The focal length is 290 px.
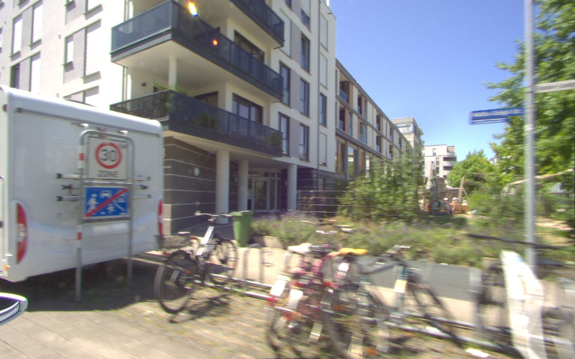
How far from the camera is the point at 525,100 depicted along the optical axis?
8527mm

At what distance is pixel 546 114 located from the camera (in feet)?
27.0

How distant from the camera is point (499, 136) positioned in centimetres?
924

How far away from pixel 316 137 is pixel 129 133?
639 inches

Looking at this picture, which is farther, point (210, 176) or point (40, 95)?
point (210, 176)

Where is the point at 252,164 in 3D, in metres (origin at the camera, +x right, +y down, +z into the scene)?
(-2.28, -1.23, 18.88)

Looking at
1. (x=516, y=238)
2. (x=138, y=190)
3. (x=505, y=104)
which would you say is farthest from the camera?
(x=505, y=104)

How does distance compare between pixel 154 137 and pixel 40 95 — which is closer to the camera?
pixel 40 95

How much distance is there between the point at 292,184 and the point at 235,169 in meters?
3.52

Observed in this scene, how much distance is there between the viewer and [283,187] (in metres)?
21.2

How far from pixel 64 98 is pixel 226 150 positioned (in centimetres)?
857

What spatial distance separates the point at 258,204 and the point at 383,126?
27503mm

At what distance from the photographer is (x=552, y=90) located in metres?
5.13

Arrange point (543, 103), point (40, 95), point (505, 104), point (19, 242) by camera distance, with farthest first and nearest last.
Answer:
point (505, 104), point (543, 103), point (40, 95), point (19, 242)

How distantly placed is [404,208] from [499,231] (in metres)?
2.20

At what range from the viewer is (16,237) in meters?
3.72

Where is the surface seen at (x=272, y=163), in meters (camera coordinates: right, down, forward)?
(-0.94, -1.26, 17.53)

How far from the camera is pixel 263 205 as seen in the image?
22.2 m

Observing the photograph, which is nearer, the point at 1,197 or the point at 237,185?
the point at 1,197

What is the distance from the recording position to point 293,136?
696 inches

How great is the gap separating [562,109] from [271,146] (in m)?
10.3

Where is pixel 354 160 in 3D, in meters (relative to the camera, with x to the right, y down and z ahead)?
(7.41, -2.58, 32.78)

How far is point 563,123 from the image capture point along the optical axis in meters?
7.74
